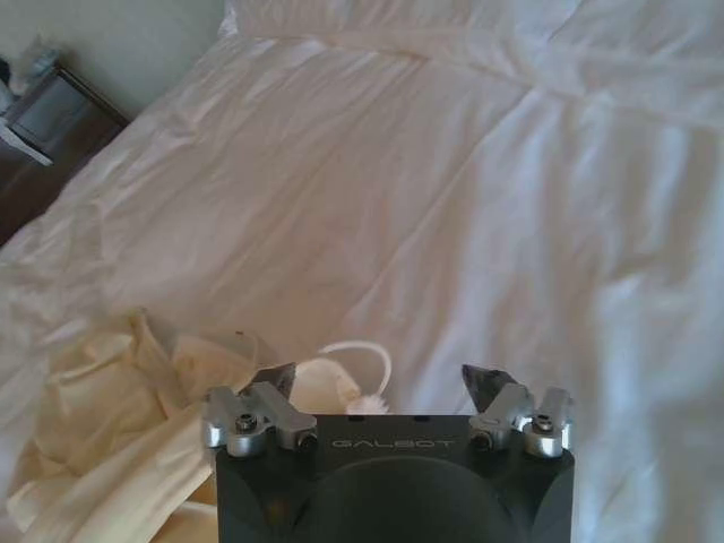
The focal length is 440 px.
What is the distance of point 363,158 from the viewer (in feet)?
1.463

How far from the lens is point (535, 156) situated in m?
0.318

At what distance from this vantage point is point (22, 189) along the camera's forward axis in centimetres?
256.0

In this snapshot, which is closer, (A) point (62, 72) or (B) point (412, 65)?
(B) point (412, 65)

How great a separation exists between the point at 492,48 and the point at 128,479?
430mm

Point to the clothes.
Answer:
(112, 441)

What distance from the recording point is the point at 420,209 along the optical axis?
35.8cm

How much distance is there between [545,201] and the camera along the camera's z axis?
0.965 ft

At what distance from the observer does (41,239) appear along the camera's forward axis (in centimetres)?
123.5

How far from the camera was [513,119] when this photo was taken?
1.145 feet

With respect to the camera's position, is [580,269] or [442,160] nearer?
[580,269]

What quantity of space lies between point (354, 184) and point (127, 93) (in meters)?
3.243

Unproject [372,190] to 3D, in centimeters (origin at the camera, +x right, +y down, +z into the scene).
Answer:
(1.5, -7.8, 40.7)

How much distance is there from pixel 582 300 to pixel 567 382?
48 mm

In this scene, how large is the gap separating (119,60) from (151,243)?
2919 mm

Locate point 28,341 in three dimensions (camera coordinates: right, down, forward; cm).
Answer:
(-56.4, 11.3, 75.3)

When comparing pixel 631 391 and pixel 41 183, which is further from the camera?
pixel 41 183

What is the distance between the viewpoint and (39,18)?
2.649 meters
